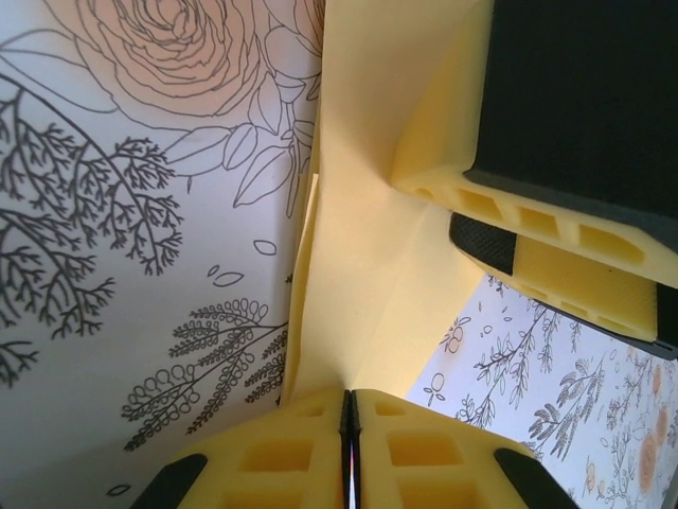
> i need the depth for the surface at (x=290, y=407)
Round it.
Around 3 inches.
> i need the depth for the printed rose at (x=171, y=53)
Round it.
Around 3 inches.
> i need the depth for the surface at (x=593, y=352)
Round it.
Around 8 inches.
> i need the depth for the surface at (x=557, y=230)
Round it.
Around 3 inches.
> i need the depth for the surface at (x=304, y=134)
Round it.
Around 4 inches.
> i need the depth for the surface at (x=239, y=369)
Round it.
Around 3 inches.
